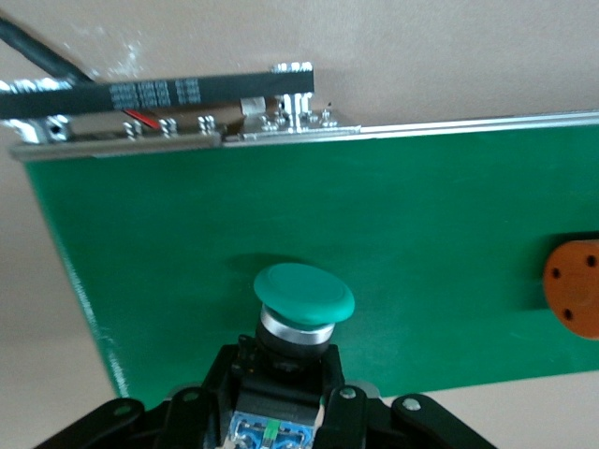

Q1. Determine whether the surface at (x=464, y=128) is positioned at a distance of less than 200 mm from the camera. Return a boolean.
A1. true

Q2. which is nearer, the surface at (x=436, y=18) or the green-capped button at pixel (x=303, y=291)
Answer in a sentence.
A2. Looking at the surface at (x=436, y=18) and the green-capped button at pixel (x=303, y=291), the camera sits closer to the green-capped button at pixel (x=303, y=291).

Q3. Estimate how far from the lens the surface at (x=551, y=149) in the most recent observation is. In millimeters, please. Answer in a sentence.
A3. The z-distance from the camera to the surface at (x=551, y=149) in the most recent observation is 151 mm.

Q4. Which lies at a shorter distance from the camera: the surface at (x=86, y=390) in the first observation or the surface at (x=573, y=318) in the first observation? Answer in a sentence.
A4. Checking the surface at (x=86, y=390) in the first observation against the surface at (x=573, y=318) in the first observation, the one with less depth is the surface at (x=573, y=318) in the first observation.

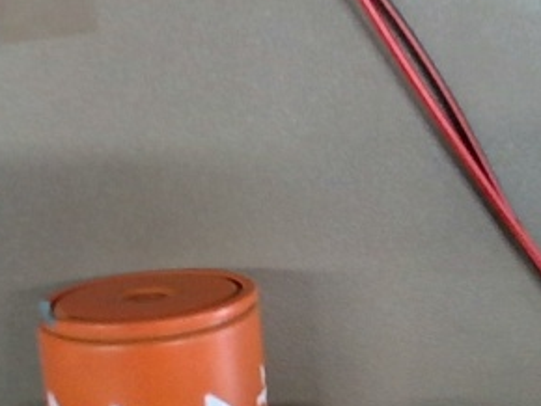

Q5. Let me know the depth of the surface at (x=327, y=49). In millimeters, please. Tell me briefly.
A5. The surface at (x=327, y=49) sits 165 mm from the camera.

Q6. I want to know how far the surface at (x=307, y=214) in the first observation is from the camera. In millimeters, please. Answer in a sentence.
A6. The distance from the camera to the surface at (x=307, y=214) in the first observation is 154 mm.

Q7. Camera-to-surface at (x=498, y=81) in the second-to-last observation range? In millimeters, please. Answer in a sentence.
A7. From the lens, the surface at (x=498, y=81) in the second-to-last observation is about 207 mm away.

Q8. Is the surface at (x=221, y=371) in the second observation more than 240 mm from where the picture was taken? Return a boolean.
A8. false

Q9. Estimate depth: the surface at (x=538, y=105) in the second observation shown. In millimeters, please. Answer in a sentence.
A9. Measured from the camera, the surface at (x=538, y=105) in the second observation shown is 170 mm away.

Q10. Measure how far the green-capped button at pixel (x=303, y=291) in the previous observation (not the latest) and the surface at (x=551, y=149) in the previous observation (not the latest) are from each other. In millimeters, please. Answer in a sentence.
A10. Going straight from the green-capped button at pixel (x=303, y=291) in the previous observation (not the latest) to the surface at (x=551, y=149) in the previous observation (not the latest) covers 120 mm.

